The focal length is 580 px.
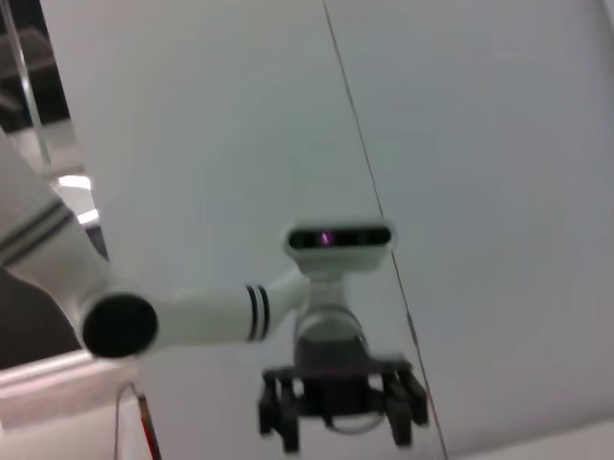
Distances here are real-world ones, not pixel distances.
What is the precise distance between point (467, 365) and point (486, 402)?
5.6 cm

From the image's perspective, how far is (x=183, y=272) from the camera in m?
0.81

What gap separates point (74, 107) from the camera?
823mm

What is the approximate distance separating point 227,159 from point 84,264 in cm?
37.5

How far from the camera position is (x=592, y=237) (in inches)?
32.28

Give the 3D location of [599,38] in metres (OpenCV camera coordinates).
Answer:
(0.403, -0.273, 0.828)

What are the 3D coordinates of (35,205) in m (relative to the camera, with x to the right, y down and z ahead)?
(-0.215, -0.020, 0.452)

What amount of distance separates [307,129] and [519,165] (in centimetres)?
30.3

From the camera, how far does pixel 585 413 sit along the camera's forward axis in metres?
0.81

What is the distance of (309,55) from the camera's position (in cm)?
82.5

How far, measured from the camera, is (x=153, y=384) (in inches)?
31.14

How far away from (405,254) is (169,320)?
1.364 feet

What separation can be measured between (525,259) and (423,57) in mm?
318

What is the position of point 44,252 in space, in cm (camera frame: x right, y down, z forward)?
(-20.8, 1.6, 45.4)

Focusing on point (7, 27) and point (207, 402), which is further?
point (7, 27)

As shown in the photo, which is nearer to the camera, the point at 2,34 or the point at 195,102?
the point at 195,102

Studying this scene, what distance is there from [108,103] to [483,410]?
0.68 meters

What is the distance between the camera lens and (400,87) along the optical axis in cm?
82.6

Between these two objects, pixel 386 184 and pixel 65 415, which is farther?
pixel 65 415

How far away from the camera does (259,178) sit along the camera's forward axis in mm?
817

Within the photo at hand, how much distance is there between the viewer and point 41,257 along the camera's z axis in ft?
1.49
